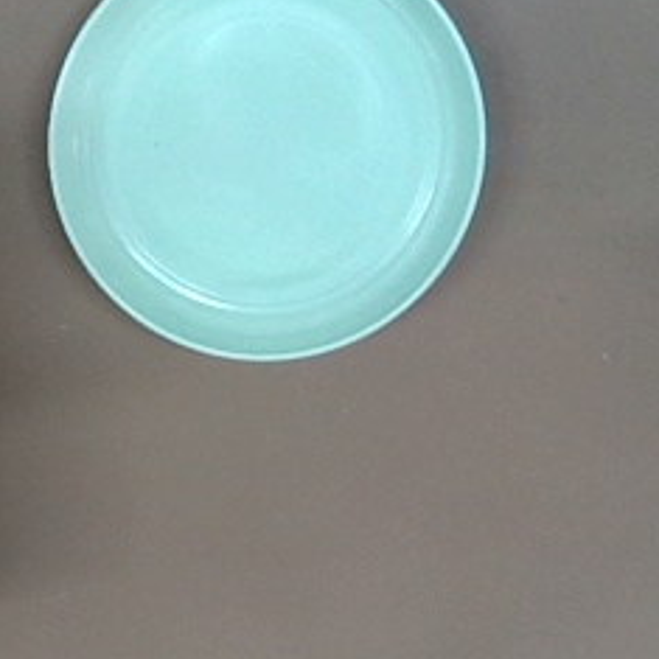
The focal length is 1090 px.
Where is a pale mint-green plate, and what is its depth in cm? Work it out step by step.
Location: (273, 141)
Edges: (51, 141), (483, 141)
Size in the image = 483 - 51 = 432 px
Actual size: about 19.9 cm
Depth = focal length * actual size / size in the image = 1090 * 19.9 / 432 = 50.2 cm
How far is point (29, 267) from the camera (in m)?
0.544
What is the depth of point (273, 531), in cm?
59.7
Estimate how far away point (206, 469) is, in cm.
58.4
